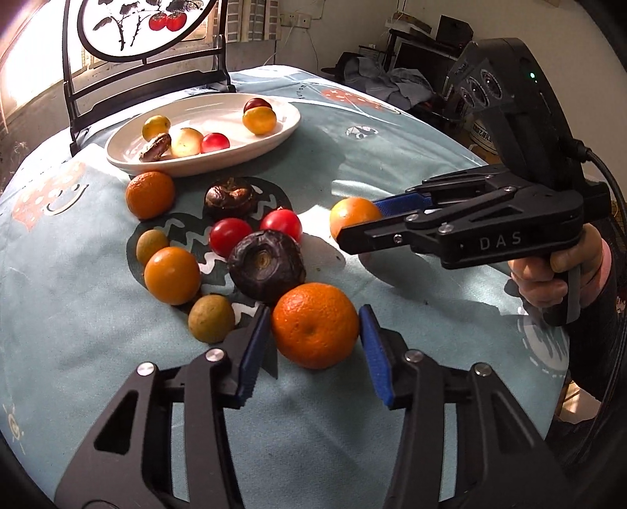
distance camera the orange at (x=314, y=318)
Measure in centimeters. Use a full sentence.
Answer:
From where the picture was taken, the orange at (x=314, y=318) is about 10.7 cm away.
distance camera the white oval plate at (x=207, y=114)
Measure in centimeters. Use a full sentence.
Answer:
From where the picture was taken, the white oval plate at (x=207, y=114) is about 31.7 cm away.
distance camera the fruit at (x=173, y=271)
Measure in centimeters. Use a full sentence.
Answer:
From where the picture was taken, the fruit at (x=173, y=271) is about 12.2 cm away.
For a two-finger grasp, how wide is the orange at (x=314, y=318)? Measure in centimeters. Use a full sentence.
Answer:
The real width of the orange at (x=314, y=318) is roughly 4.1 cm.
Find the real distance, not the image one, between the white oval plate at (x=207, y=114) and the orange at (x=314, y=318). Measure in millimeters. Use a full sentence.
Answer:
The actual distance between the white oval plate at (x=207, y=114) and the orange at (x=314, y=318) is close to 367 mm.
